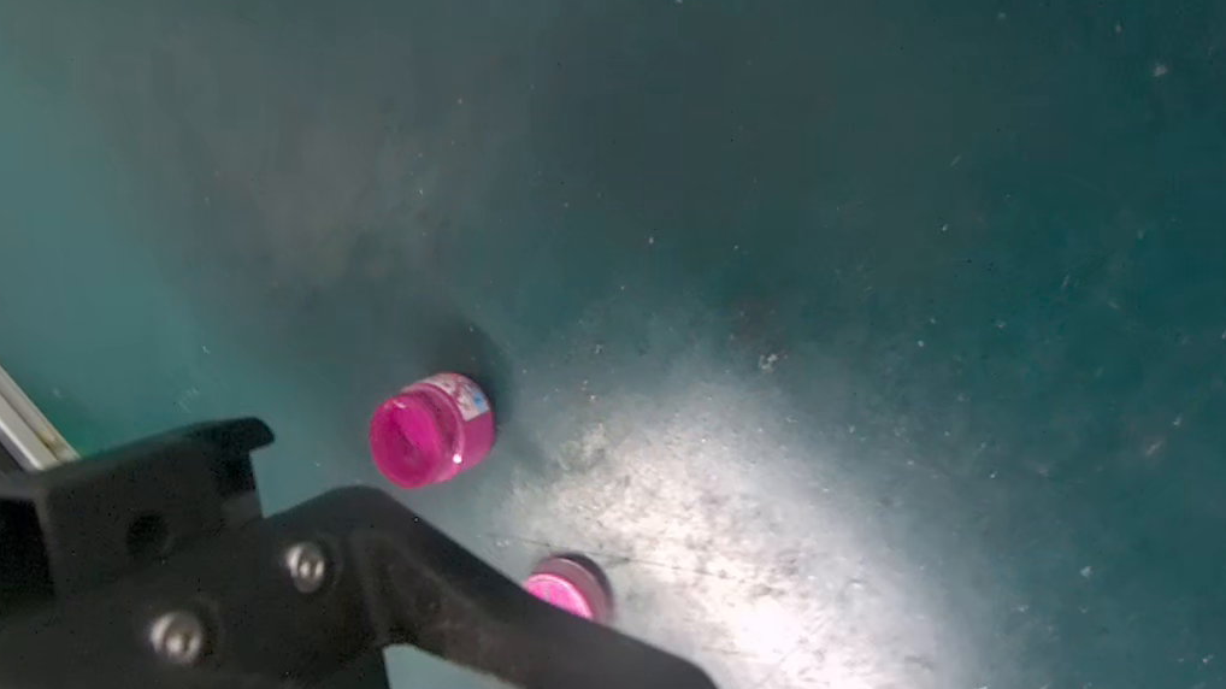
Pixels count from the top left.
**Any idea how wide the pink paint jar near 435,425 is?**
45 mm.

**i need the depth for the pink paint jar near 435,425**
275 mm.

